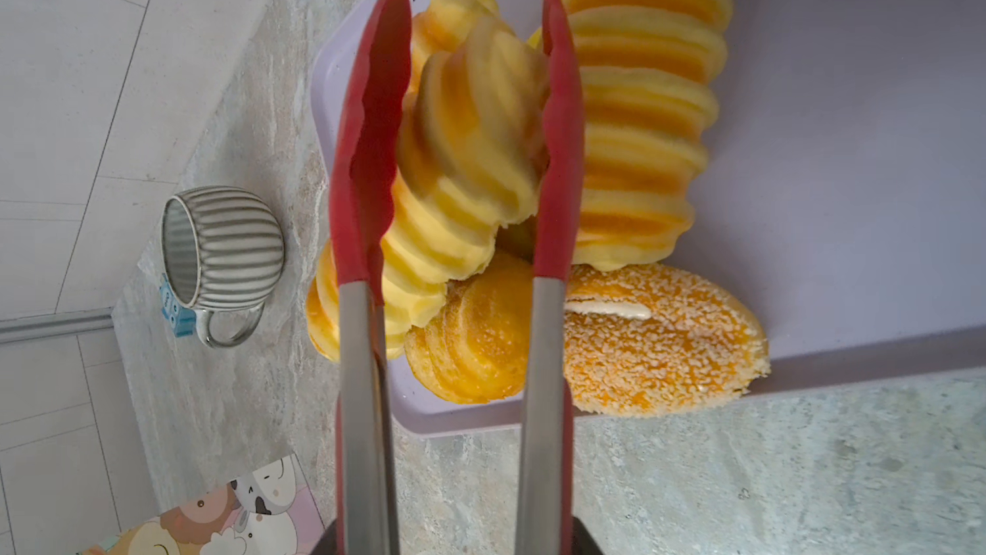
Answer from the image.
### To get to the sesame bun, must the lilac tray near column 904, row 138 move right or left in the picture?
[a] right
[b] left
b

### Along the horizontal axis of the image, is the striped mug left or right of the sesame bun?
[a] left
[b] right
a

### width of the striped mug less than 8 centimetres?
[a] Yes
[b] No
b

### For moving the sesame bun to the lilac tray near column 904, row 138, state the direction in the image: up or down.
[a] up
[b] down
a

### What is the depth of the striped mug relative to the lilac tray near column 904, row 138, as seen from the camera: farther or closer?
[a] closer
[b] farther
b

